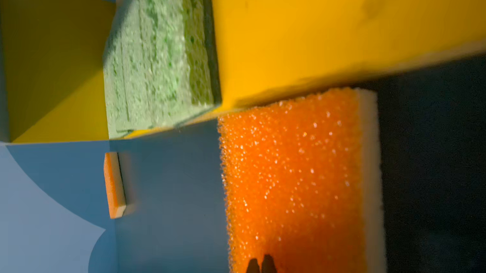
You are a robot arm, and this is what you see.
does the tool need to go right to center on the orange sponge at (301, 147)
yes

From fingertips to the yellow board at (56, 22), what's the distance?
About 38.3 cm straight-line.

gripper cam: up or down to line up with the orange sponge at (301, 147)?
Up, in the camera frame.

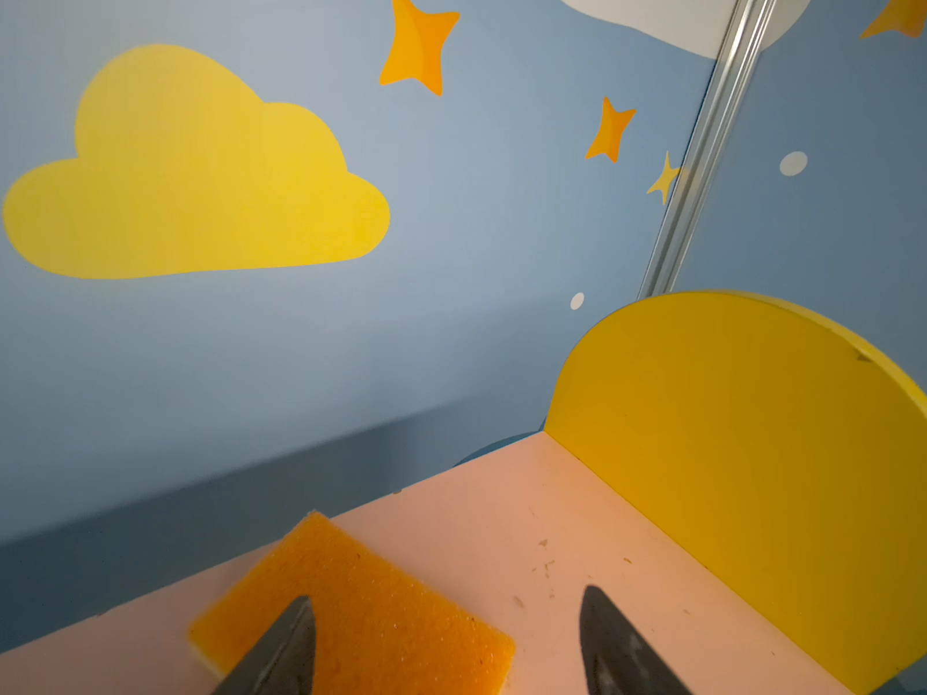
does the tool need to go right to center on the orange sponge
no

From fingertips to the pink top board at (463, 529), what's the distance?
About 13.9 cm straight-line.

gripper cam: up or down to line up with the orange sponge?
Down, in the camera frame.

